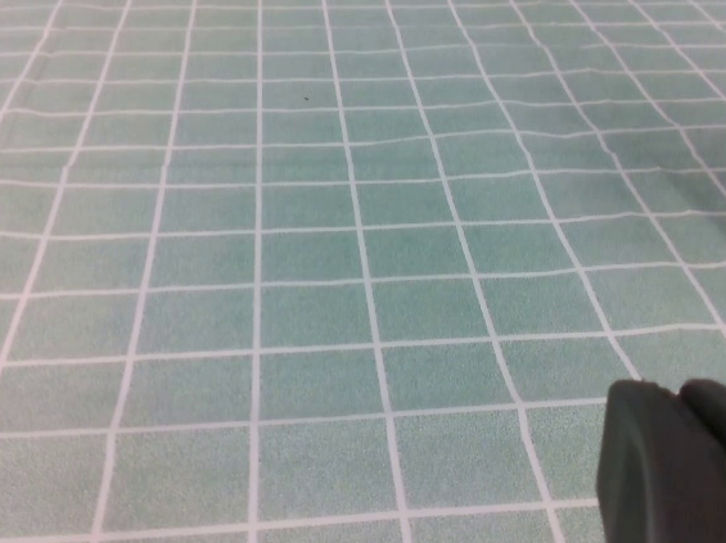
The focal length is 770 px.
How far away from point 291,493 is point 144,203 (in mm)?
180

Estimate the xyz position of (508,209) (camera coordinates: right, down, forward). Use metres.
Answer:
(0.069, -0.029, 0.370)

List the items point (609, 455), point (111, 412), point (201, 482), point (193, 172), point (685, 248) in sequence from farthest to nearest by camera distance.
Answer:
1. point (193, 172)
2. point (685, 248)
3. point (111, 412)
4. point (201, 482)
5. point (609, 455)

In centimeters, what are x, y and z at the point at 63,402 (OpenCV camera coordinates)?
(-10.6, 4.6, 27.7)

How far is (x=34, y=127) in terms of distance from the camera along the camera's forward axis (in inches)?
16.76

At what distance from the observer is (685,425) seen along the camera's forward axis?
3.71 inches

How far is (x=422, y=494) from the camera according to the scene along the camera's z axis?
24.8 cm

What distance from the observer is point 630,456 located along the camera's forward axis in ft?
0.291

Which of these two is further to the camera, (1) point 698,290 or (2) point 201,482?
(1) point 698,290

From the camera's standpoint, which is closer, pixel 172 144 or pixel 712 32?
pixel 172 144

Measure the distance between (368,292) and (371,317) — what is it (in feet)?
0.053

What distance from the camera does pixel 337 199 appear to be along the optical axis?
1.234 ft

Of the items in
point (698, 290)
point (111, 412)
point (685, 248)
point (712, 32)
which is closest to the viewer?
point (111, 412)

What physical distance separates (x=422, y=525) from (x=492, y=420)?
4.9cm

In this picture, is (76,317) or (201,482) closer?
(201,482)

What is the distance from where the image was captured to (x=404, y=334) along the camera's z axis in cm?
30.4

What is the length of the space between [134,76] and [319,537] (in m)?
0.335

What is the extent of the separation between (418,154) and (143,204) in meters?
0.142

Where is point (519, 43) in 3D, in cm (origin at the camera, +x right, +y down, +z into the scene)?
(10.4, -15.2, 51.9)

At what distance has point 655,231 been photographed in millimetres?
357

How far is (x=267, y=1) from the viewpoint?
1.874ft

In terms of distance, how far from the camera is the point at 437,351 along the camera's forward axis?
297 mm

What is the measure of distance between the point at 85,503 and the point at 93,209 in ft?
0.538
